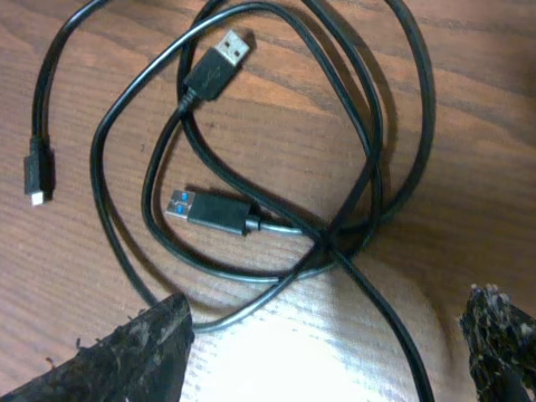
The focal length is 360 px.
The lateral correction needed for the small plug at pixel (39, 178) is to the left.
The TCP, moving up or down in the tool frame to center on the small plug at pixel (39, 178), needs to go 3 millimetres up.
The distance from the camera to the small plug at pixel (39, 178) comes out to 187 millimetres.
